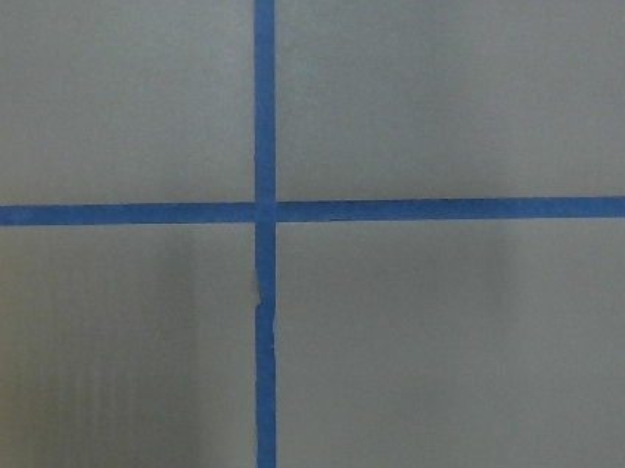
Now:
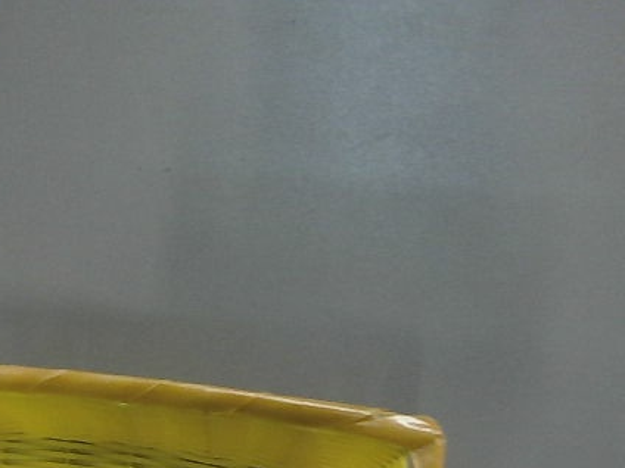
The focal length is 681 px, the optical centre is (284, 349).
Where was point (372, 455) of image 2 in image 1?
out of view
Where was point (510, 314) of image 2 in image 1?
[65, 20]
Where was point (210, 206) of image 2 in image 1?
out of view
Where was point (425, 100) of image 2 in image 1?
out of view
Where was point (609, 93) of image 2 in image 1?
out of view
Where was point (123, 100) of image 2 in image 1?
out of view
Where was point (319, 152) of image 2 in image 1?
out of view
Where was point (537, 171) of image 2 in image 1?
out of view
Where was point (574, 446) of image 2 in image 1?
[141, 145]
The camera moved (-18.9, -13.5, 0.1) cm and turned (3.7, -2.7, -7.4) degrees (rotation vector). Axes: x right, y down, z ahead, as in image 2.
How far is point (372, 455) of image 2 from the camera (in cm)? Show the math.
Same point in image 1: out of view, so can't triangulate
Depth ≈ 30.1 cm
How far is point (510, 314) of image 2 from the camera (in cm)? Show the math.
Same point in image 1: (65, 20)
Lens distortion: small
Without the rotation = (65, 20) rotated by (-3.7, 2.7, 7.4) degrees = (145, 54)
Shift in x = 145 − 510 = -365 px
Pixels from centre = 145 − 284 = -139 px
Depth = (focal length × move right − pixels from centre × move ahead) ÷ shift = (681 × (-18.9) − (-139) × 0.1) ÷ (-365) = (-12870.9 − (-13.9)) ÷ (-365) = -12857 ÷ (-365) = 35.2 cm
